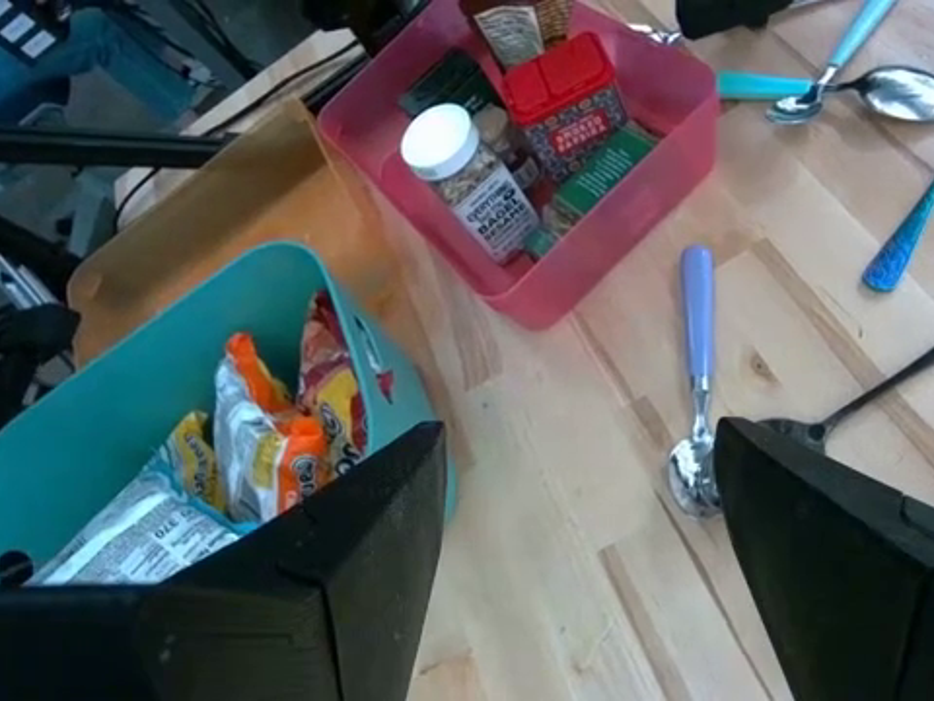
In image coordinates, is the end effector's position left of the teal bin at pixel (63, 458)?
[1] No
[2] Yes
1
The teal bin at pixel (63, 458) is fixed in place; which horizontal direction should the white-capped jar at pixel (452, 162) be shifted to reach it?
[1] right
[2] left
2
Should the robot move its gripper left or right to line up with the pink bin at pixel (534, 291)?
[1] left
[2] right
1
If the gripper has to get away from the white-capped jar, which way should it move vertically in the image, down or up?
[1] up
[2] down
2
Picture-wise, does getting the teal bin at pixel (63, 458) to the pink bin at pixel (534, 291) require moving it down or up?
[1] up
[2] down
1
